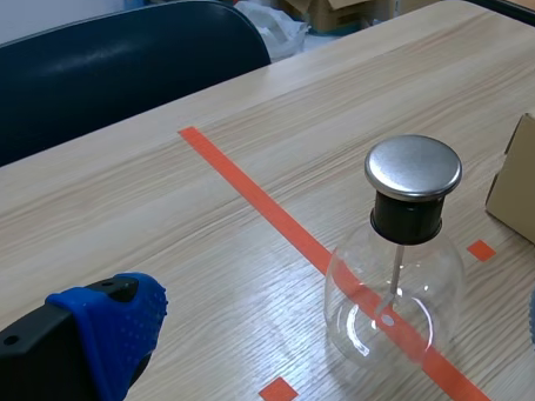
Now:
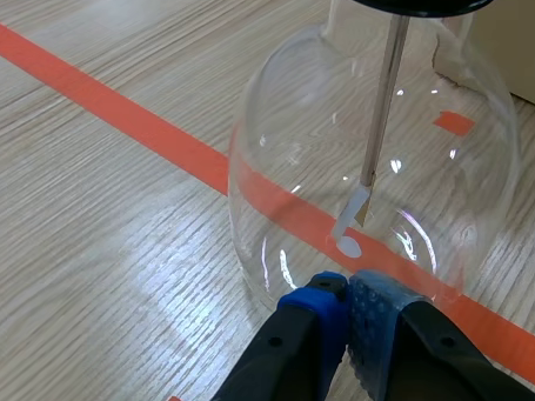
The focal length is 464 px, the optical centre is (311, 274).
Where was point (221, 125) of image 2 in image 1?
[333, 234]
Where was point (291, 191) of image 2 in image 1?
[362, 282]
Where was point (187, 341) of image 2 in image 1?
[291, 352]
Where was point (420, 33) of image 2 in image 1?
[399, 249]
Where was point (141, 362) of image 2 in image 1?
[267, 357]
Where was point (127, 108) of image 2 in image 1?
[283, 217]
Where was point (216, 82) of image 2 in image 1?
[336, 206]
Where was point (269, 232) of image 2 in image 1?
[344, 303]
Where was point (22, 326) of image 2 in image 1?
[216, 327]
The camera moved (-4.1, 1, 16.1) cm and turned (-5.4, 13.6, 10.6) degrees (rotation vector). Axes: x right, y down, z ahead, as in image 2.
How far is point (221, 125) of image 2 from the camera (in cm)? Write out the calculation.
Match in image 1: (333, 234)
Lens distortion: small
With the camera's turn undone = (333, 234) rotated by (5.4, -13.6, -10.6) degrees = (210, 195)
Disparity in y = 195 - 125 = 70 px
Pixels from centre = 195 - 274 = -79 px
Depth = (focal length * move down - pixels from centre * move ahead) / disparity = (464 * 1 - (-79) * 16.1) / 70 = (464 - (-1271.9)) / 70 = 1735.9 / 70 = 24.8 cm
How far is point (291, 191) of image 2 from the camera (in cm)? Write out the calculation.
Match in image 1: (362, 282)
Lens distortion: small
With the camera's turn undone = (362, 282) rotated by (5.4, -13.6, -10.6) degrees = (248, 239)
Disparity in y = 239 - 191 = 48 px
Pixels from centre = 239 - 274 = -35 px
Depth = (focal length * move down - pixels from centre * move ahead) / disparity = (464 * 1 - (-35) * 16.1) / 48 = (464 - (-563.5)) / 48 = 1027.5 / 48 = 21.4 cm
